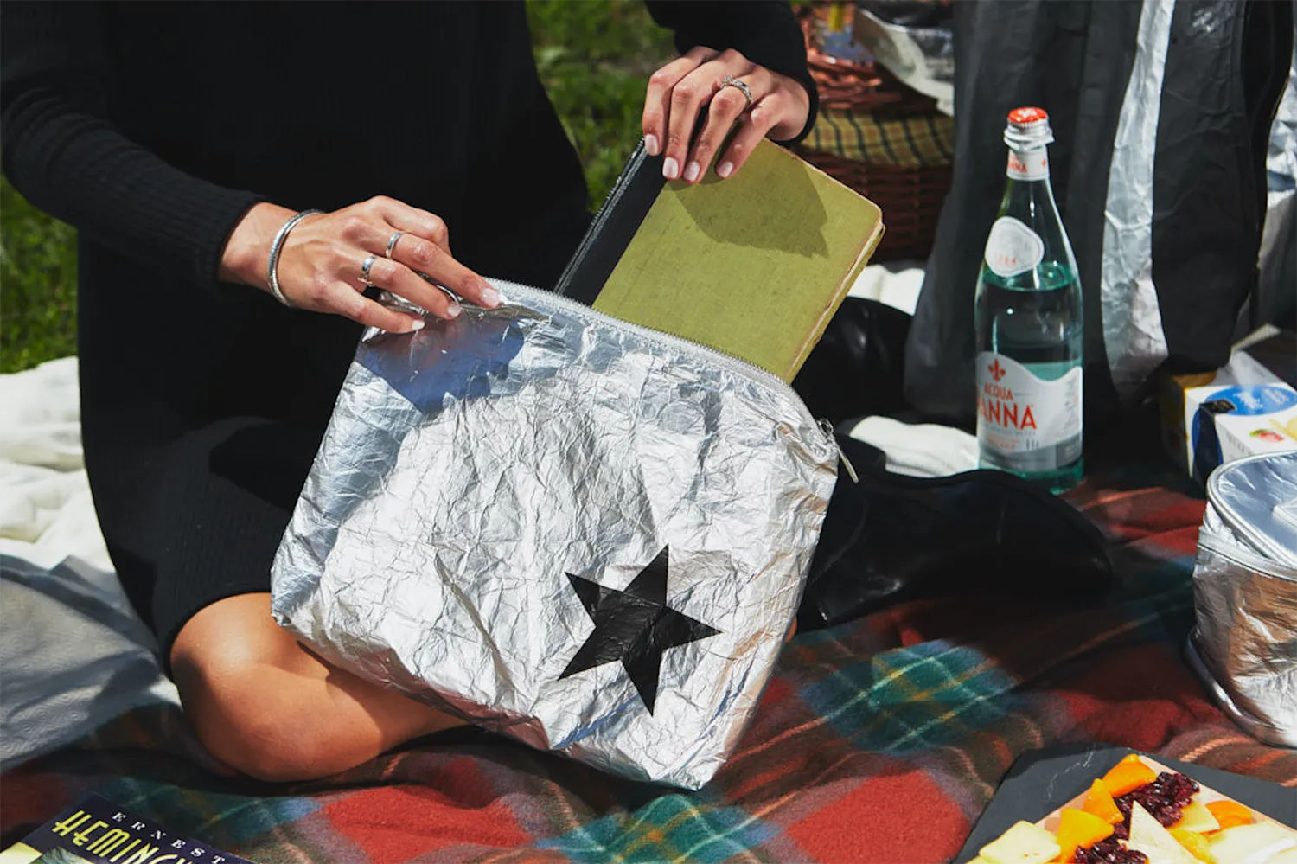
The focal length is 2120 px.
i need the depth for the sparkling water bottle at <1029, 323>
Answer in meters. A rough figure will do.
Seen from the camera, the sparkling water bottle at <1029, 323> lies at a depth of 1.65 meters.
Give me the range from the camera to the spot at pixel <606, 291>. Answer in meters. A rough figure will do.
The distance from the camera to the spot at pixel <606, 291> is 1.31 meters.
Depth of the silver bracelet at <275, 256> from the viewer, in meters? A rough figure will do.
The camera is separated from the silver bracelet at <275, 256> by 1.28 meters.
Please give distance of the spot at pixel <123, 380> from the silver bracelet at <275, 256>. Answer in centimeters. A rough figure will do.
The estimated distance from the silver bracelet at <275, 256> to the spot at pixel <123, 380> is 25 centimeters.
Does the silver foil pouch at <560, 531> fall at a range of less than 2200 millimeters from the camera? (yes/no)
Yes
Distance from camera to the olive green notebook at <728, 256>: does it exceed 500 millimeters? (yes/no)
Yes
